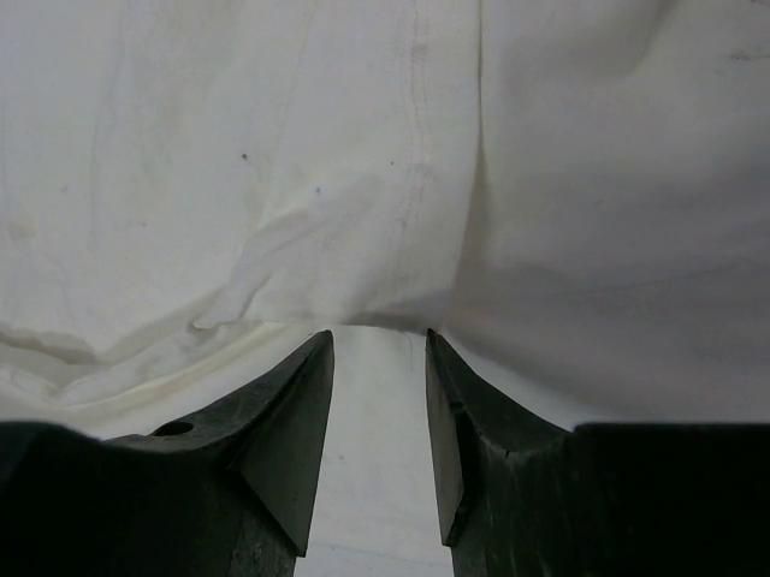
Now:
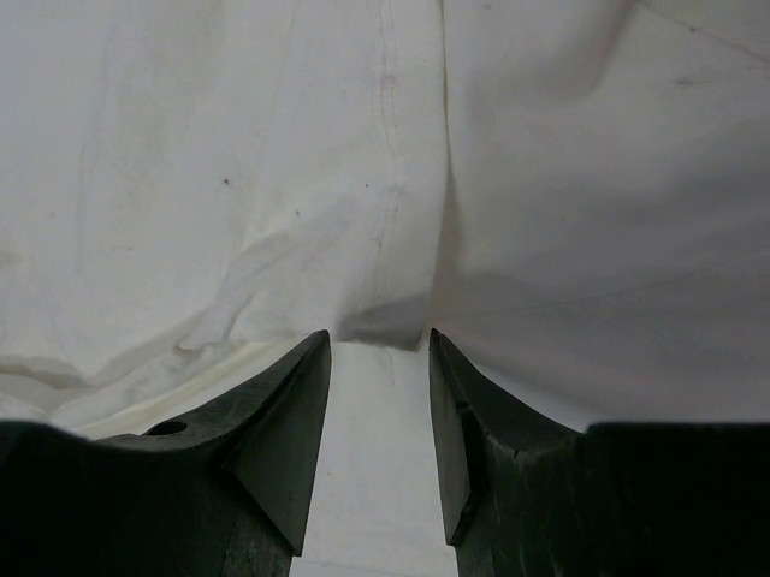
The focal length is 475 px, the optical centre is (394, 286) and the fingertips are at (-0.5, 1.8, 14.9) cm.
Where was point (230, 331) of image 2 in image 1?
[245, 311]
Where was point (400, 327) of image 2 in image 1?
[422, 312]
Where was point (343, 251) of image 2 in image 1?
[365, 231]
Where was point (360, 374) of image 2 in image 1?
[377, 359]
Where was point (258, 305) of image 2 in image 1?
[274, 286]
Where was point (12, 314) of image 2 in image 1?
[25, 288]
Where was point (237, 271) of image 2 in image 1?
[254, 249]
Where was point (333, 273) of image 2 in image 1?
[354, 254]
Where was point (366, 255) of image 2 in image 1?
[389, 236]
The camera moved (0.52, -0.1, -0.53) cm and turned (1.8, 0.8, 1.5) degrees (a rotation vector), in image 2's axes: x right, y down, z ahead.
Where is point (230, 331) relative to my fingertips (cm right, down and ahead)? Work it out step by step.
In image 1: (245, 311)
Lens distortion: small
Corrected for the turn = (245, 311) rotated by (-1.8, -0.8, -1.5) degrees = (238, 330)
Disparity in x = 238 - 230 = 8 px, too small to triangulate
Estimated depth ≈ 17.4 cm
Right of the camera = (x - centre x) * depth / focal length = (230 - 394) * 17.4 / 475 = -6.0 cm
Down from the camera = (y - centre y) * depth / focal length = (331 - 286) * 17.4 / 475 = 1.6 cm
Offset = (right, down, depth) - fingertips = (-6.0, 1.6, 17.4) - (-0.5, 1.8, 14.9) = (-5.5, -0.2, 2.5) cm
Between the fingers? no
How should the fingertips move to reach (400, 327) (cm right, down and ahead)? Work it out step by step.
In image 1: (422, 312)
Lens distortion: small
Corrected for the turn = (422, 312) rotated by (-1.8, -0.8, -1.5) degrees = (416, 326)
Disparity in x = 416 - 400 = 16 px
Pixels from centre = 416 - 394 = 22 px
Depth = (focal length * move right - pixels from centre * move ahead) / disparity = (475 * 0.52 - 22 * (-0.53)) / 16 = (247 - (-11.66)) / 16 = 258.66 / 16 = 16.2 cm
Right of the camera = (x - centre x) * depth / focal length = (400 - 394) * 16.2 / 475 = 0.2 cm
Down from the camera = (y - centre y) * depth / focal length = (327 - 286) * 16.2 / 475 = 1.4 cm
Offset = (right, down, depth) - fingertips = (0.2, 1.4, 16.2) - (-0.5, 1.8, 14.9) = (0.7, -0.4, 1.3) cm
Between the fingers? maybe
